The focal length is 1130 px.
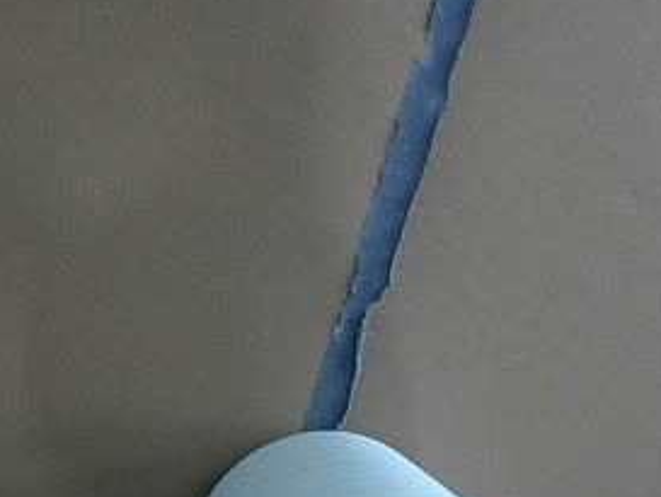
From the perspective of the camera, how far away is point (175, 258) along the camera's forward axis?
0.241 m

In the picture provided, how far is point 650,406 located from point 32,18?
16.4 centimetres

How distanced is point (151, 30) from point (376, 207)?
0.061m

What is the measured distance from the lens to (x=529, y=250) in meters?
0.254

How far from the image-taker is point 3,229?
9.24 inches

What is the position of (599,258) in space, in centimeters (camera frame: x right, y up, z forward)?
(6.2, -0.2, 25.7)

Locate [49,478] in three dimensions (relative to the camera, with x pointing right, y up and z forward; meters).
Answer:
(-0.060, -0.049, 0.245)

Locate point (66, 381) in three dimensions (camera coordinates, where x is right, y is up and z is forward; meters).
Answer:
(-0.056, -0.028, 0.242)

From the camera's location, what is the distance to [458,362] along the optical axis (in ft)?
0.839

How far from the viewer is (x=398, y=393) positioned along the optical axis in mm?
255

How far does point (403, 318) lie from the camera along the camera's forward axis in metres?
0.252

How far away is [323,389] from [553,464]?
5.9cm

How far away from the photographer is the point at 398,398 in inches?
10.03

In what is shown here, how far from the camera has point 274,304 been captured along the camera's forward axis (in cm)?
24.7

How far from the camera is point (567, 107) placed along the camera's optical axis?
25.0cm

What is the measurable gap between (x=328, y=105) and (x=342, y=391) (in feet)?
0.210

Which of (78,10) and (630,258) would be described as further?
(630,258)

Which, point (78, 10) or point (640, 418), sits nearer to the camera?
point (78, 10)

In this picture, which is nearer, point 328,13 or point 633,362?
point 328,13

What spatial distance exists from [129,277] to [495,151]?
84 millimetres

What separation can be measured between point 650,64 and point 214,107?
9.8cm
